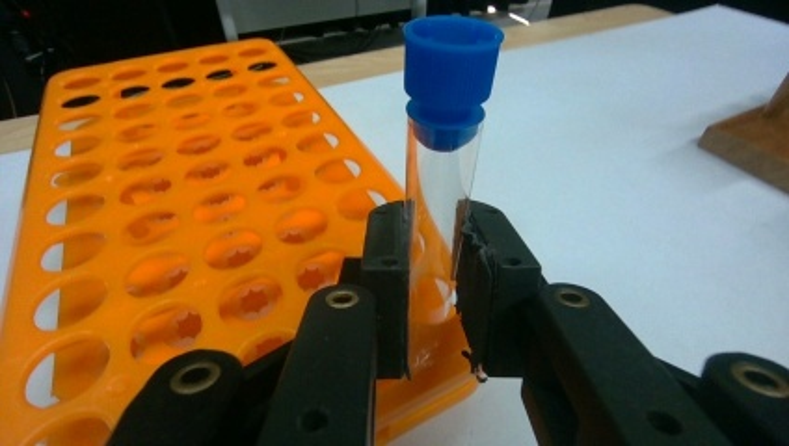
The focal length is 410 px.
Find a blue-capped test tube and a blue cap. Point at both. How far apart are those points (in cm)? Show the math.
Blue-capped test tube: pixel (436, 123), depth ≈ 6.2 cm
Blue cap: pixel (469, 47), depth ≈ 5.4 cm
Difference across the image ≈ 0.9 cm
Depth difference = 6.2 - 5.4 = 0.8 cm
Total distance = √(difference across the image² + depth difference²) = √(0.9² + 0.8²) = 1.2 cm
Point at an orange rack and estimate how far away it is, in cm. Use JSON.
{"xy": [207, 181], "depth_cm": 15.4}
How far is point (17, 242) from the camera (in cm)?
12.9
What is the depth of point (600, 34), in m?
0.400
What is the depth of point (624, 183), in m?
0.229
